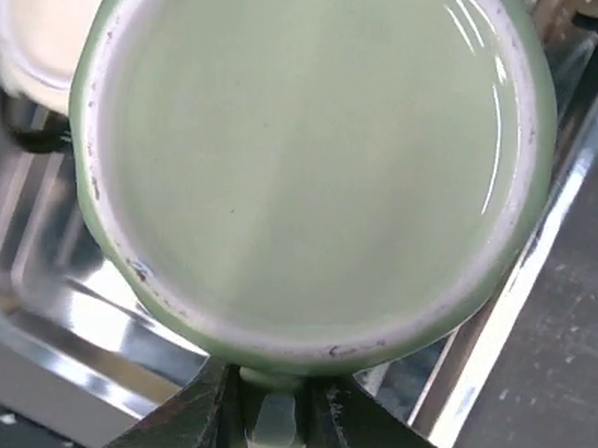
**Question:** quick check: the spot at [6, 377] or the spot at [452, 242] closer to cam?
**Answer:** The spot at [452, 242]

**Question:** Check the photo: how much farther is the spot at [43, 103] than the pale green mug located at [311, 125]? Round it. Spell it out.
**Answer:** Twelve centimetres

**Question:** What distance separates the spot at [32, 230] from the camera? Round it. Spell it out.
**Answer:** Thirty-one centimetres

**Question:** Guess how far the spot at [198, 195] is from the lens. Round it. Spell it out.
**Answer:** Ten centimetres

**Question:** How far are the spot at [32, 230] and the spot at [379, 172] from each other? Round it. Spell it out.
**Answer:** Twenty-seven centimetres

